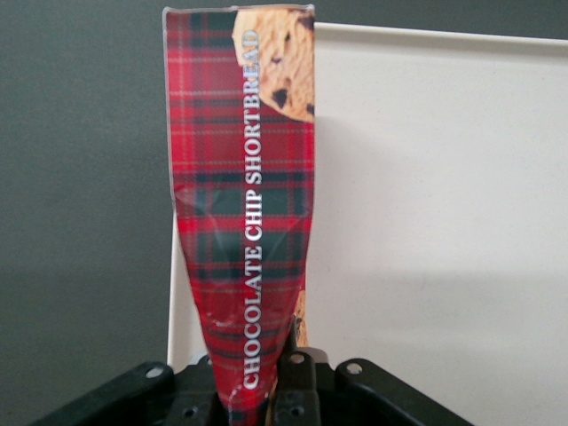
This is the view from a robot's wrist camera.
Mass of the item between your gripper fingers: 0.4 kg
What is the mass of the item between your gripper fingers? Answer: 0.4 kg
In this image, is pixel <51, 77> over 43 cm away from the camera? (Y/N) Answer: N.
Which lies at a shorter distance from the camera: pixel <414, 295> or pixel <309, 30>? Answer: Pixel <309, 30>.
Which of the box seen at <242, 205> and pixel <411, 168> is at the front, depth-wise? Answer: The box seen at <242, 205>.
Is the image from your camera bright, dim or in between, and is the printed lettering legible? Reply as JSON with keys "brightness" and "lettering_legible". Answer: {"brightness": "in between", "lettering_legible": true}
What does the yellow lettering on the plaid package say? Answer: The lettering is white rather than yellow, and it reads "CHOCOLATE CHIP SHORTBREAD".
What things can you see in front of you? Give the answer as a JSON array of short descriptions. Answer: ["tartan snack package", "white tray or box-like object", "black gripper fingers", "dark grey surface"]
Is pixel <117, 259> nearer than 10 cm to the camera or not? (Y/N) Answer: N.
